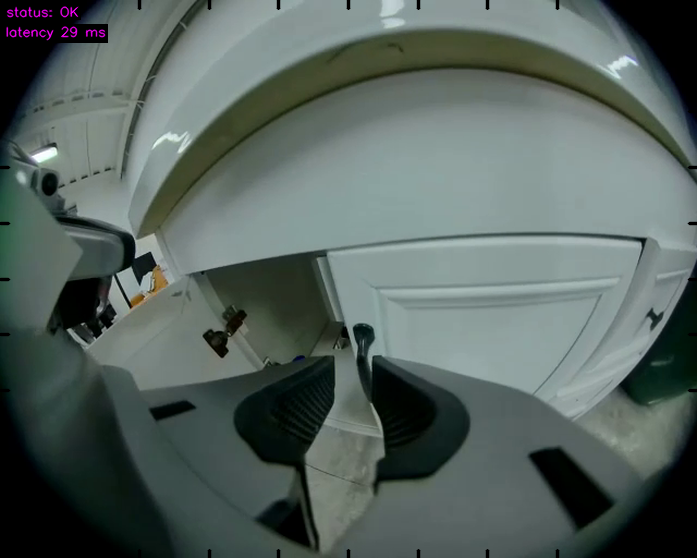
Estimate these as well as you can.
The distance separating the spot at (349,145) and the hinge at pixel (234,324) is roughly 15 inches.
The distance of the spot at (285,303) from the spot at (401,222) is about 19 inches.
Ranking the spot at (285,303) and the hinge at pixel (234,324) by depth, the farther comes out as the spot at (285,303).
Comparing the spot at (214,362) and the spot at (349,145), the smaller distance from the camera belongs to the spot at (349,145).
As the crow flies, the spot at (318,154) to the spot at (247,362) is 17 inches.
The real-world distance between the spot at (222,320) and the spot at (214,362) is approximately 3 inches.
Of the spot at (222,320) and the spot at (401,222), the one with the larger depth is the spot at (222,320).
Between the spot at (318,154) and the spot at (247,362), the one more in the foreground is the spot at (318,154).
